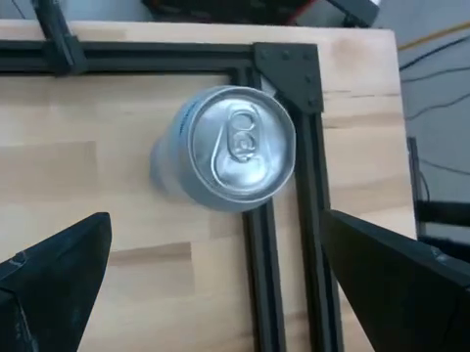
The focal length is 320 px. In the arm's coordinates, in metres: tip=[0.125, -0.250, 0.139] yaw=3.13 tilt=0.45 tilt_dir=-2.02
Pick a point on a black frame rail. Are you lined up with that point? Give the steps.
Black frame rail: at (264, 258)
Where the gripper would land: (169, 205)
Error right in the picture ≈ 0.082 m
Error up in the picture ≈ -0.045 m
Picture right, in the arm's axes = (cos(yaw), sin(yaw)) = (cos(3.13), sin(3.13)) = (-1.000, 0.012)
Picture up, in the arm's axes = (-sin(yaw), cos(yaw)) = (-0.012, -1.000)
Move = error right × picture right + error up × picture up = 0.082 × (-1.000, 0.012) + (-0.045) × (-0.012, -1.000) = (-0.081, 0.046) m
Goal = tip + move = (0.125, -0.250) + (-0.081, 0.046) = (0.044, -0.204) m
Distance to move = √((-0.081)² + 0.046²) = 0.093 m
Lined up (within 0.02 m)? 0.093 ≥ 0.02, so no
